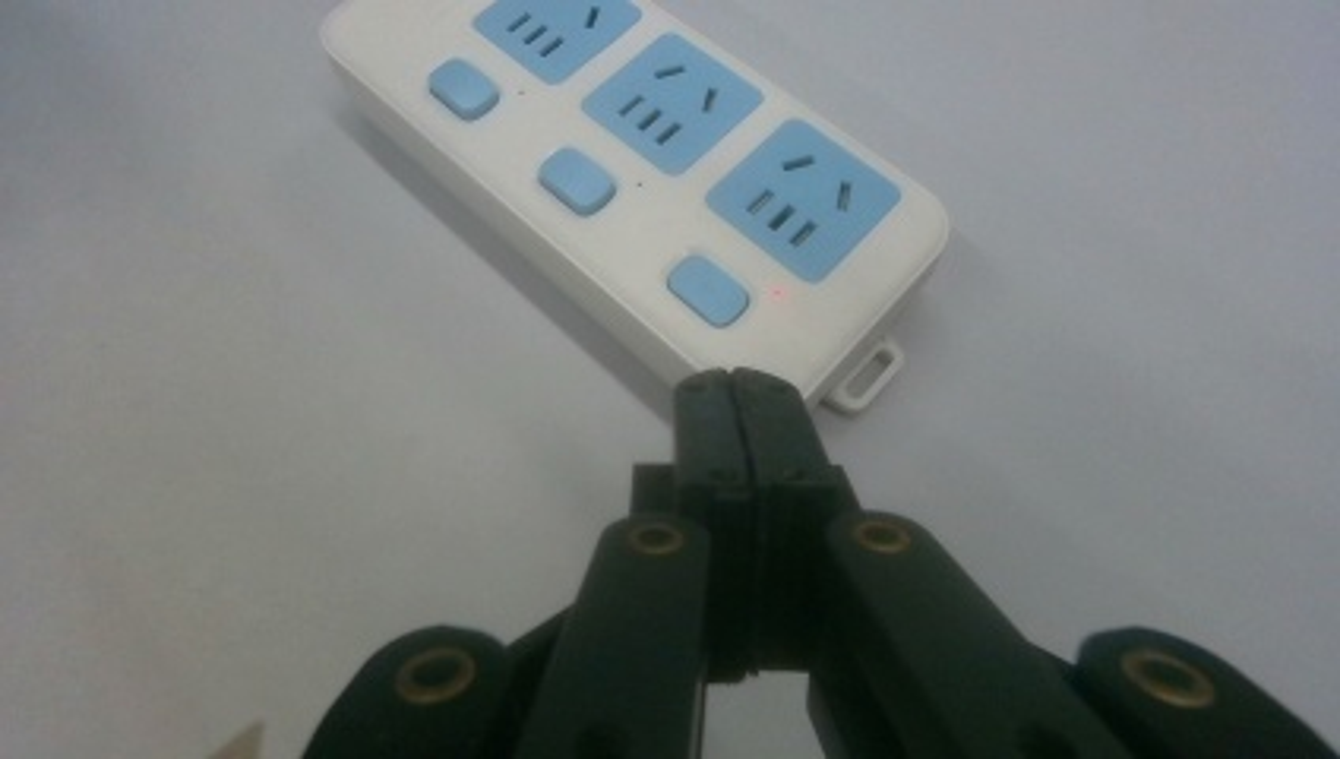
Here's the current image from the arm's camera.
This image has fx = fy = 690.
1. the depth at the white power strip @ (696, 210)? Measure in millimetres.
160 millimetres.
